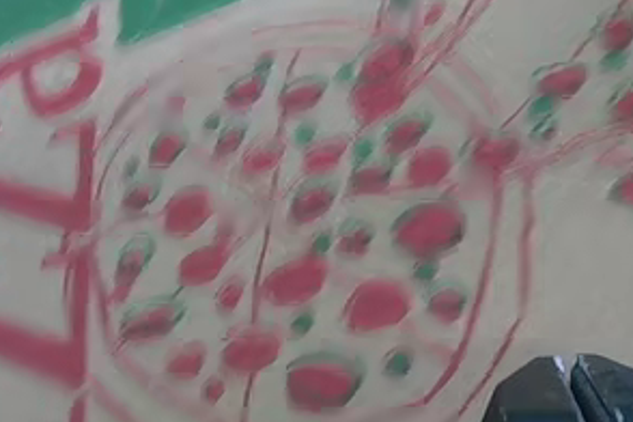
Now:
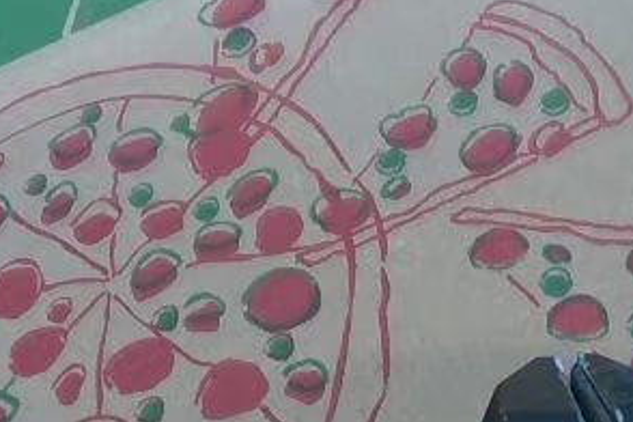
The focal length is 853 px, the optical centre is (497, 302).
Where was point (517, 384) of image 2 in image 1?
on the gripper
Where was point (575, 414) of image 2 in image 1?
on the gripper
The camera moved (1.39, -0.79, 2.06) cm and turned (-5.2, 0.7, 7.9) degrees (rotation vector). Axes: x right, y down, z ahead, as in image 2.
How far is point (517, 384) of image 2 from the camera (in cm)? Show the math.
In image 1: it moves with the camera, so can't triangulate
Depth ≈ 9.0 cm
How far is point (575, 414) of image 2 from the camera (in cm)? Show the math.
In image 1: it moves with the camera, so can't triangulate
Depth ≈ 7.8 cm
